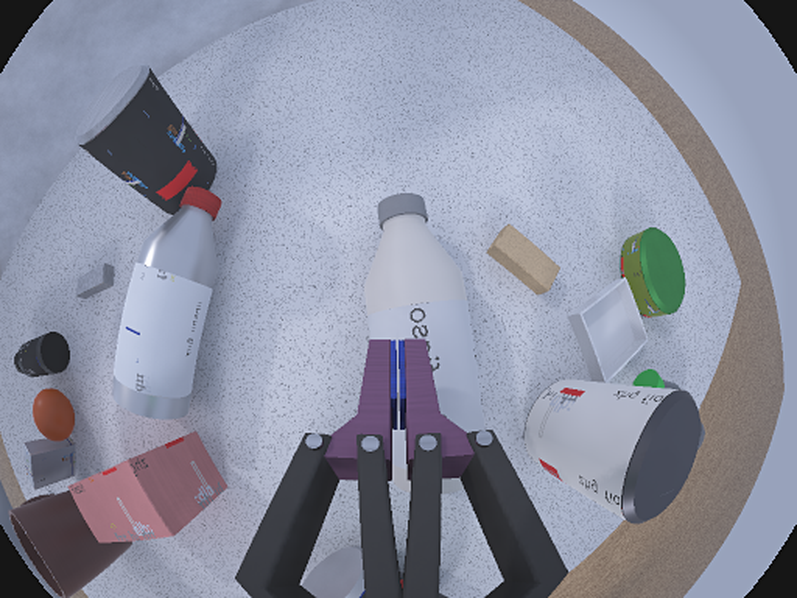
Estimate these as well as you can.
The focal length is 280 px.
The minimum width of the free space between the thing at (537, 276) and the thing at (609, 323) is 3.3 cm.
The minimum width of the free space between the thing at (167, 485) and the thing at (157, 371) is 2.0 cm.
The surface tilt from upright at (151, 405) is 46°.
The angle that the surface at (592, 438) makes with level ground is 90°.
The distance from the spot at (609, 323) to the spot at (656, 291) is 5.4 cm.
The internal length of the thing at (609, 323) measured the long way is 6.7 cm.
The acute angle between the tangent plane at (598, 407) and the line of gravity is 0°.
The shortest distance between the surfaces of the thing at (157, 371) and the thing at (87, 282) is 8.1 cm.
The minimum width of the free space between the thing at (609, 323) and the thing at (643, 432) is 0.8 cm.
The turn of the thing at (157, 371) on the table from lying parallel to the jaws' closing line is 76°.
